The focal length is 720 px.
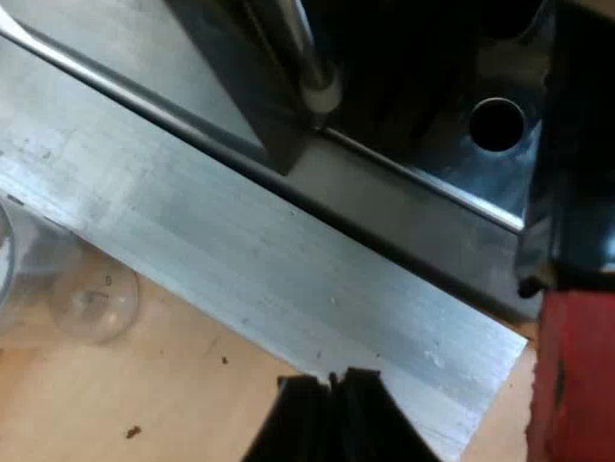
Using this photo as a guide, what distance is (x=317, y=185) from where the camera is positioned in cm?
25.3

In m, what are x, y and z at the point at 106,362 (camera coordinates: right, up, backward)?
(-0.085, -0.055, -0.304)

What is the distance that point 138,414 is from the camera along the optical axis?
29.9 centimetres

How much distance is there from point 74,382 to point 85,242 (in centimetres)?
7.8

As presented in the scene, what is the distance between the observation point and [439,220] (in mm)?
244

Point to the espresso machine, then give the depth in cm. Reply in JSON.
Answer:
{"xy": [284, 258], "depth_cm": 25.0}

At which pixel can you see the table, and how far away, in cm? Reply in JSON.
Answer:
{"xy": [141, 461], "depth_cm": 29.5}

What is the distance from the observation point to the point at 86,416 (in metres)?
0.301

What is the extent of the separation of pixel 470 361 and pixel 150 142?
13.6 centimetres

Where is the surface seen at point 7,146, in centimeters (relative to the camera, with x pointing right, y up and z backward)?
(-11.0, 3.1, -27.2)

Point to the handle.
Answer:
(600, 234)

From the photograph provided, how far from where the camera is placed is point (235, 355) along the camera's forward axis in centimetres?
29.8

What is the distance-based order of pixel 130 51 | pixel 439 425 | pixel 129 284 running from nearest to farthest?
pixel 439 425 < pixel 130 51 < pixel 129 284

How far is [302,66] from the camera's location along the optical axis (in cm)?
20.4

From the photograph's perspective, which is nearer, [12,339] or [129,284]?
[12,339]

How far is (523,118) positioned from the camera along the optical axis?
24.3cm

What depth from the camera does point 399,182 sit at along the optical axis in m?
0.247

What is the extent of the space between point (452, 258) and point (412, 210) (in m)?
0.021

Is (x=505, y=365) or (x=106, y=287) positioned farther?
(x=106, y=287)
